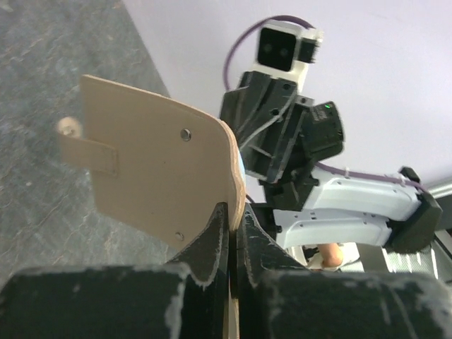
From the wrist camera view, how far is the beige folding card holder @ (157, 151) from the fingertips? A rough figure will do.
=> around 6cm
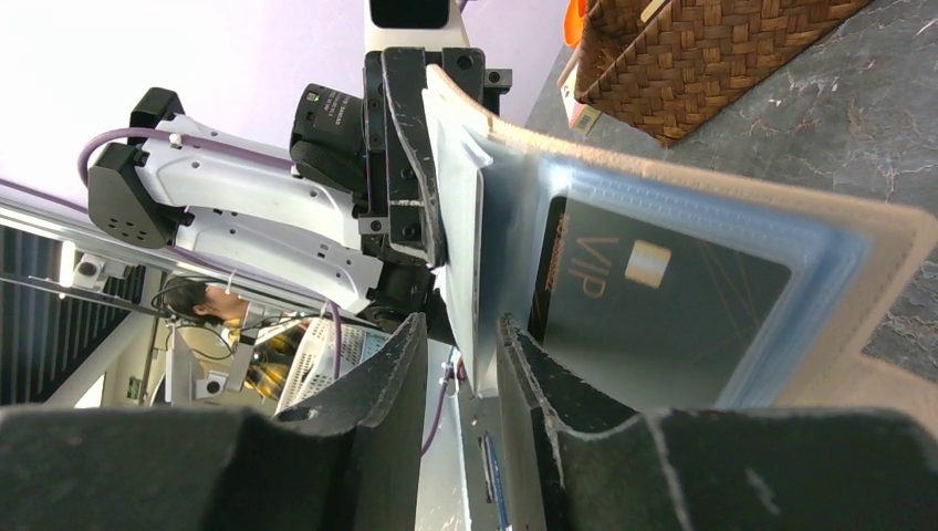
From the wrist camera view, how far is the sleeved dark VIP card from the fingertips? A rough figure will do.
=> around 6cm
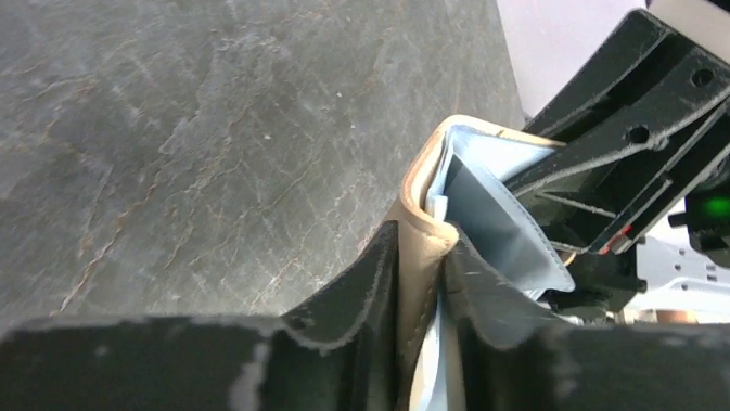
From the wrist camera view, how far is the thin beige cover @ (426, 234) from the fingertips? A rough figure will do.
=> around 3cm
